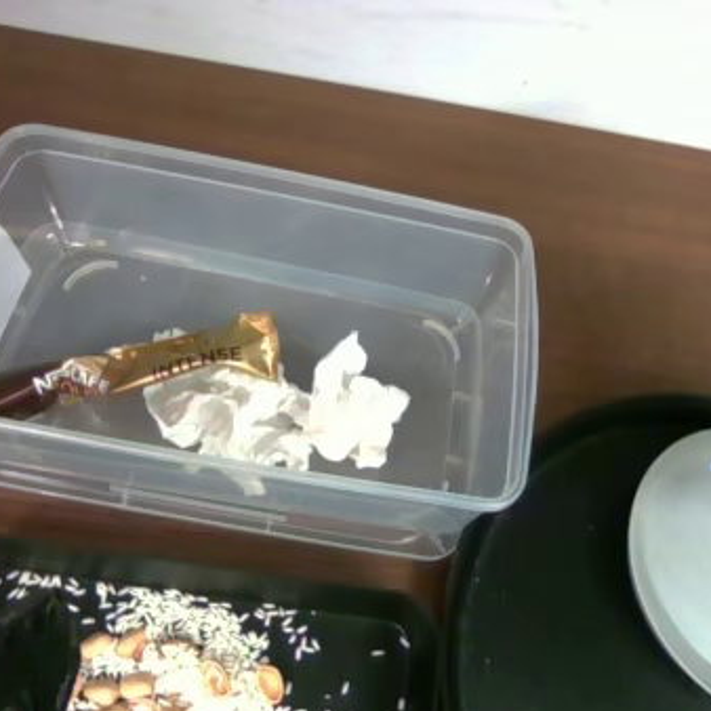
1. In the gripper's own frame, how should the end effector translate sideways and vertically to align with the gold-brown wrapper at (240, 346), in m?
left by 0.102 m, then down by 0.088 m
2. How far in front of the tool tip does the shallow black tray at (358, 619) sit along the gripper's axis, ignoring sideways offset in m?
0.222 m
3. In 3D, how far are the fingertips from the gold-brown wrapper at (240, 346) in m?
0.330 m
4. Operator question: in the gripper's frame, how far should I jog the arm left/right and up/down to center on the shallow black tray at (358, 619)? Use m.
left by 0.032 m, then down by 0.225 m
